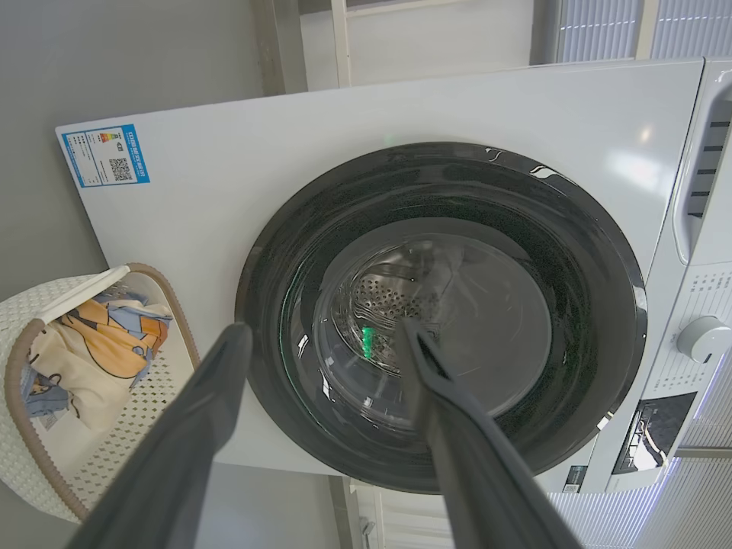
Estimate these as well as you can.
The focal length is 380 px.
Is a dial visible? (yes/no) yes
